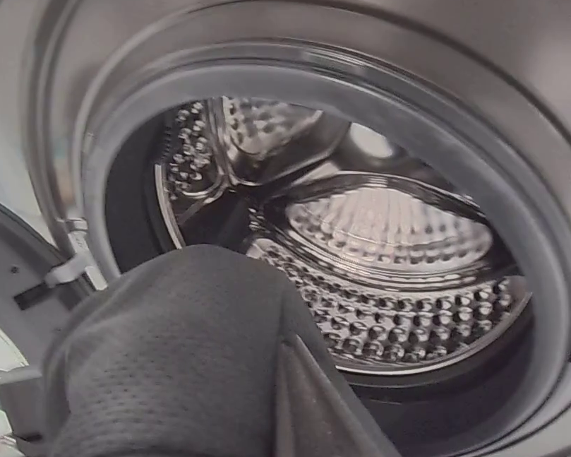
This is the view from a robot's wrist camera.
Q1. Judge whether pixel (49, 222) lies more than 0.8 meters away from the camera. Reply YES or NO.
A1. NO

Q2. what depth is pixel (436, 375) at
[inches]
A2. about 11.6 inches

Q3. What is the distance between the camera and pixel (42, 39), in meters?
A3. about 0.173 meters

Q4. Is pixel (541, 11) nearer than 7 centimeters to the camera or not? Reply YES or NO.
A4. NO

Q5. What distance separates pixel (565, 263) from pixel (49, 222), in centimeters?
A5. about 37.0 centimeters

